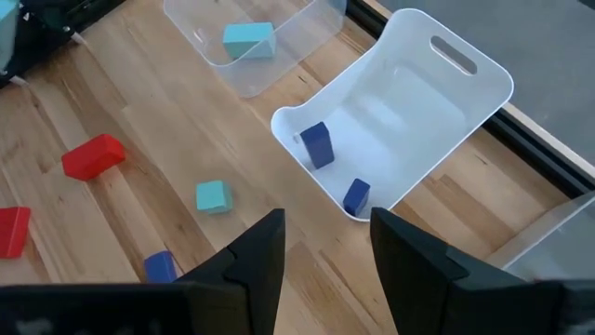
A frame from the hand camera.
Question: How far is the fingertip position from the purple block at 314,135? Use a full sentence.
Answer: The purple block at 314,135 is located 17.5 cm from the end effector's fingertips.

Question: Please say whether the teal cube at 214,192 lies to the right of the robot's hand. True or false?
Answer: False

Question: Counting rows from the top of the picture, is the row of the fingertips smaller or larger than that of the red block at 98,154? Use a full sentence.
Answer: The row number is larger for the fingertips.

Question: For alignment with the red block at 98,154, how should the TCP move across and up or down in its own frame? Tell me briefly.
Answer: Move 26.1 cm left and 5.6 cm down.

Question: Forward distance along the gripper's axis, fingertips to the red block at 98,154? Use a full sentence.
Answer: Only counting the approach direction, the red block at 98,154 is forward of the fingertip plane by 24.9 cm.

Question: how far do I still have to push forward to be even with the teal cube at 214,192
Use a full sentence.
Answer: To be level with the teal cube at 214,192, the gripper must still advance 20.1 cm.

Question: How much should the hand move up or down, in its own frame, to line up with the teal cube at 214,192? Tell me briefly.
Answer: Shift 8.3 cm down.

